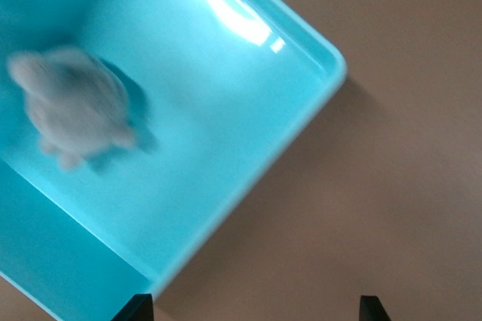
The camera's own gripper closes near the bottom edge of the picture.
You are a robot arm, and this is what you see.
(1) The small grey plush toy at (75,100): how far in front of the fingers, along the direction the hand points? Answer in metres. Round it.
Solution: about 0.13 m
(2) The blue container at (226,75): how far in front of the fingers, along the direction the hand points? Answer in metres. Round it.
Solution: about 0.17 m
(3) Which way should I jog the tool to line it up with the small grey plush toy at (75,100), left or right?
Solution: left
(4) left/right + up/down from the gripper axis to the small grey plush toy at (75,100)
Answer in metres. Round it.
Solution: left 0.16 m / up 0.12 m
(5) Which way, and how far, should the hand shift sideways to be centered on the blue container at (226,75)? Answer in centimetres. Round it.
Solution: left 4 cm
